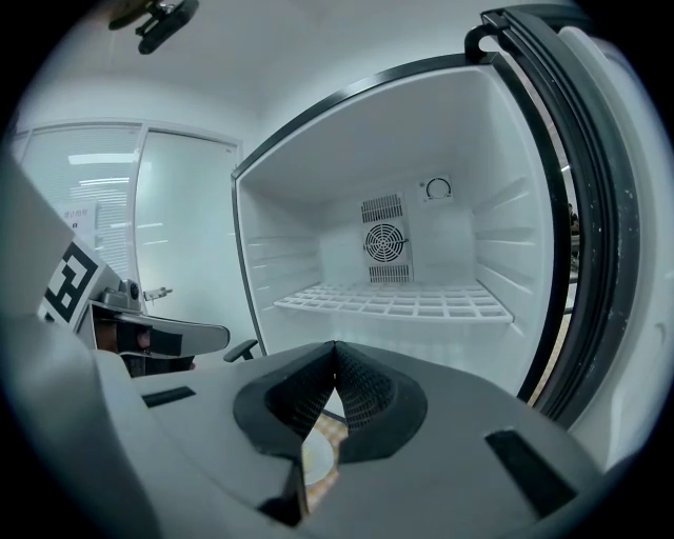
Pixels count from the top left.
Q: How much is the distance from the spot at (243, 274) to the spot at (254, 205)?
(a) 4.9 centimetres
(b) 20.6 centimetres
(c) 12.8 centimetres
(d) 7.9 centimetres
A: (c) 12.8 centimetres
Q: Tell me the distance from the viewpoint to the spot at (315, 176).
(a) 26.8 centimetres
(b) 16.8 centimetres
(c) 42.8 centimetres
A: (a) 26.8 centimetres
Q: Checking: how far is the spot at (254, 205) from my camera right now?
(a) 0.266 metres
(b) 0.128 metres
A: (a) 0.266 metres
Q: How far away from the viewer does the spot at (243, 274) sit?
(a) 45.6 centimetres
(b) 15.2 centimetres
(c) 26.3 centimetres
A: (c) 26.3 centimetres
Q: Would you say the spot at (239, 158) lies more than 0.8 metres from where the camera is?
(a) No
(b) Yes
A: (b) Yes
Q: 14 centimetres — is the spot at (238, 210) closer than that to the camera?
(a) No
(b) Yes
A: (a) No
